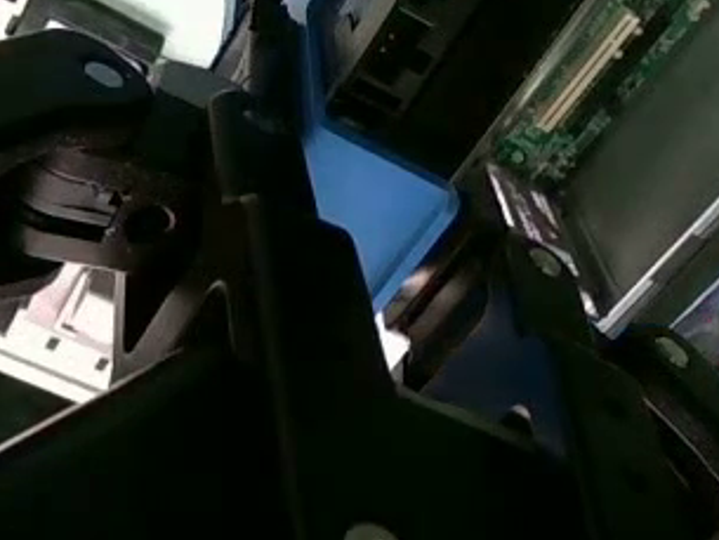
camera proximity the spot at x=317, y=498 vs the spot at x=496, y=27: the spot at x=317, y=498
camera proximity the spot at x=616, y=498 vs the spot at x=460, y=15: the spot at x=616, y=498
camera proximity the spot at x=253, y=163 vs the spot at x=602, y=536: the spot at x=602, y=536
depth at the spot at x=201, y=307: 0.096 meters
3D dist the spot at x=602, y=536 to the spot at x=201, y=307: 0.043 meters
